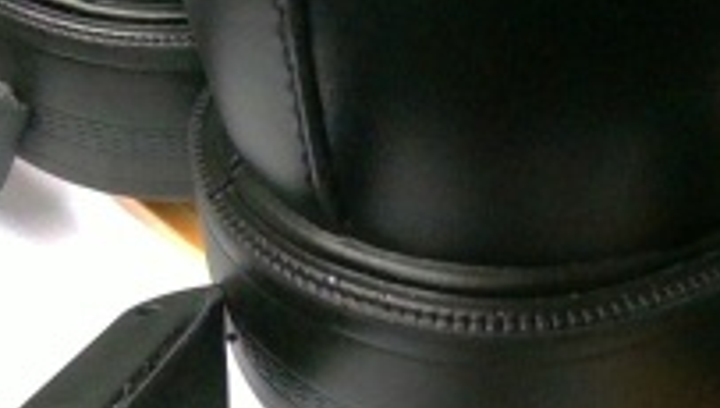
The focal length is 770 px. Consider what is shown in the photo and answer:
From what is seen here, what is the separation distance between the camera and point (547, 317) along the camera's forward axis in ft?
0.239

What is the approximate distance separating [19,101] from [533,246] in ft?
0.401

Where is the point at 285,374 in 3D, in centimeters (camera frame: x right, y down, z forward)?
(-0.8, 2.0, 8.9)

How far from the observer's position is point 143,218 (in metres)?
0.173

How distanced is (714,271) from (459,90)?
3.2cm

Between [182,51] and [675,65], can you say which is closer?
[675,65]

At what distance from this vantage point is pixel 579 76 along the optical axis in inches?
2.87

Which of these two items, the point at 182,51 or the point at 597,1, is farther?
the point at 182,51

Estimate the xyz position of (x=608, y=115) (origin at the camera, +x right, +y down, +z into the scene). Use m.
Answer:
(0.025, -0.009, 0.075)

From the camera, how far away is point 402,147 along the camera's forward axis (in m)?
0.069

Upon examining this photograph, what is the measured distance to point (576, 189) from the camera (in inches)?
2.68

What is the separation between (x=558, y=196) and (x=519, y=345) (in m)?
0.015

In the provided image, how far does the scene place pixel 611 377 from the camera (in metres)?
0.077

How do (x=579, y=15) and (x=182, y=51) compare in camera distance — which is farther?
(x=182, y=51)

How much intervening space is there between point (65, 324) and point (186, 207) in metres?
0.034

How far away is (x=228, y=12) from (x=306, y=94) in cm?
1.0

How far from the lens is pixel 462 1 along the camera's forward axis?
0.070m

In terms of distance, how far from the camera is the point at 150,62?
147 millimetres

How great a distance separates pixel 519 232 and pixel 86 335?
0.112m

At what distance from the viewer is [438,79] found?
0.076m

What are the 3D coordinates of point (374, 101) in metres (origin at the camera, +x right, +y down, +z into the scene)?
(0.001, -0.009, 0.068)
